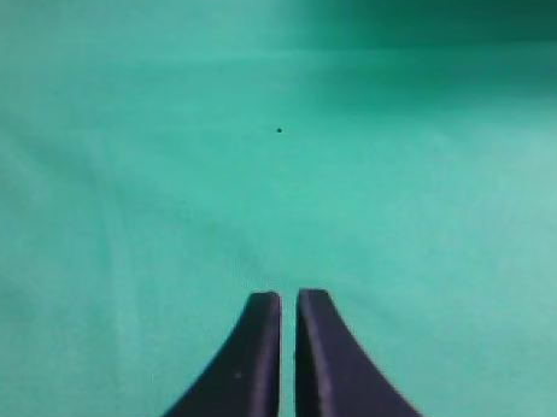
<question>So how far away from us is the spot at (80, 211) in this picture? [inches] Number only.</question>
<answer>13.5</answer>
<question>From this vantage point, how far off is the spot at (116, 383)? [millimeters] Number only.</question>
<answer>259</answer>
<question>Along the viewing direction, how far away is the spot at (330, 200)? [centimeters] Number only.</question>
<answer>33.0</answer>
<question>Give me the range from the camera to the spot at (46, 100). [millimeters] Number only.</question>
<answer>435</answer>
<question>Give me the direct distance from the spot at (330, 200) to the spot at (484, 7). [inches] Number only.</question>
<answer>10.4</answer>
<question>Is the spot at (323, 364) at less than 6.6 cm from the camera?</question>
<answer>No.</answer>
